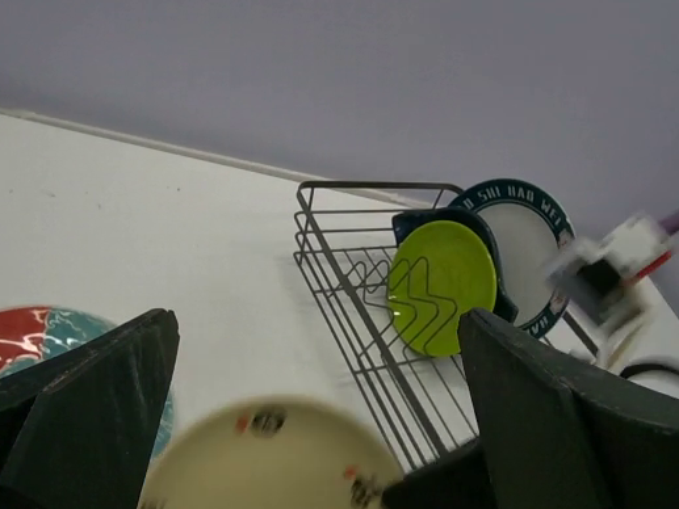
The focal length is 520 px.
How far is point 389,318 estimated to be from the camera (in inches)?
24.32

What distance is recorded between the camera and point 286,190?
729 mm

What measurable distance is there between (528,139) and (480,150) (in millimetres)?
76

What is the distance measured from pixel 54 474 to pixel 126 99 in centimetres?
68.2

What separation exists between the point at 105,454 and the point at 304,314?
0.47 m

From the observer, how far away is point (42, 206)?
0.55m

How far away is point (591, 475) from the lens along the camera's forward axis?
0.07 meters

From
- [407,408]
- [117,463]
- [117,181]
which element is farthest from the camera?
[117,181]

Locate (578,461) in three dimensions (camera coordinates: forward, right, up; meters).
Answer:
(0.078, 0.037, -0.032)

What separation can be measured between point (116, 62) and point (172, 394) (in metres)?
0.44

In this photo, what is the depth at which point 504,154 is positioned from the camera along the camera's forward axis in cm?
80.9

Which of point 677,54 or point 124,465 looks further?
point 677,54

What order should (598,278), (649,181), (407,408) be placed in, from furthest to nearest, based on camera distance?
(649,181)
(407,408)
(598,278)

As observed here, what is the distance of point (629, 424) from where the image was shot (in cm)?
6.5

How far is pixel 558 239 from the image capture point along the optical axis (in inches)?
21.02

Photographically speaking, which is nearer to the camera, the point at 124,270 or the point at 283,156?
the point at 124,270

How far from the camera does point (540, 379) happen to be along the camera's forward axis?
0.09m

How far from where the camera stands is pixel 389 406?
522 mm

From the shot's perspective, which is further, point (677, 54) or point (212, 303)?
point (677, 54)

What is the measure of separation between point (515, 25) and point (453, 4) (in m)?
0.09

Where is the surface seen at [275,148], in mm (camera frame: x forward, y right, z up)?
(757, -95, 155)

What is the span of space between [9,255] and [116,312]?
4.69 inches

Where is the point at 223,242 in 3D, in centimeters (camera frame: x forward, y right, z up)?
(61.1, -13.7, 1.5)
